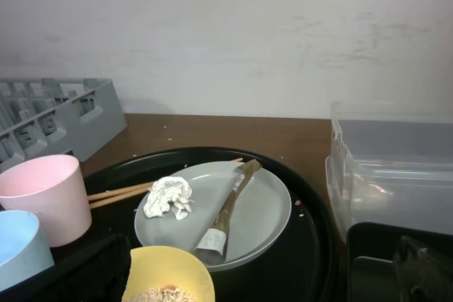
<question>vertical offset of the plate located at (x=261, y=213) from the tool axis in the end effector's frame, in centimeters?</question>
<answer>14.9 cm down</answer>
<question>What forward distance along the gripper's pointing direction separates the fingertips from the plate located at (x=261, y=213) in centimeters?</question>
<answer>about 21.1 cm</answer>
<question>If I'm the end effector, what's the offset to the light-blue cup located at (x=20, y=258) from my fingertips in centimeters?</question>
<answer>17.8 cm to the left, 8.8 cm down, 7.8 cm forward</answer>
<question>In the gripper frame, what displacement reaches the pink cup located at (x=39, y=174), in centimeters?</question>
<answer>25.5 cm to the left, 8.8 cm down, 20.0 cm forward</answer>
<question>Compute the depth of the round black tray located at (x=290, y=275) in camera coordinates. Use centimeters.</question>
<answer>about 27.4 cm</answer>
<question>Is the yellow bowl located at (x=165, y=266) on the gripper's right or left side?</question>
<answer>left</answer>
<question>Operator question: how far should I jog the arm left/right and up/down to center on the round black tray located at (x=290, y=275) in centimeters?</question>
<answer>2.9 cm to the right, 15.8 cm down</answer>
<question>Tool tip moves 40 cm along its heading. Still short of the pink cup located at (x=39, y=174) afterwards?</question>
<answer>nope</answer>
